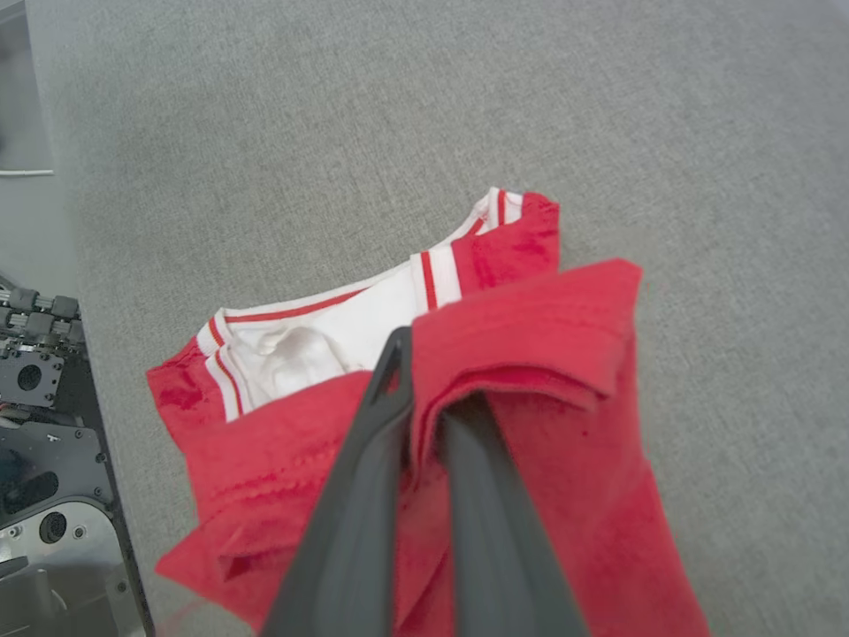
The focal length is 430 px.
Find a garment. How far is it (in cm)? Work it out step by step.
Location: (265, 350)
Opposite edges: (156, 402), (557, 222)
Size in pixels = √((557 − 156)² + (402 − 222)²) = 440 px
Actual size ≈ 19.1 cm
Depth = focal length × actual size ÷ size in pixels = 430 × 19.1 ÷ 440 = 18.7 cm
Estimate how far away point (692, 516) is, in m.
0.167
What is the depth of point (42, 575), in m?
0.331
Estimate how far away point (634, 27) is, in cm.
24.0
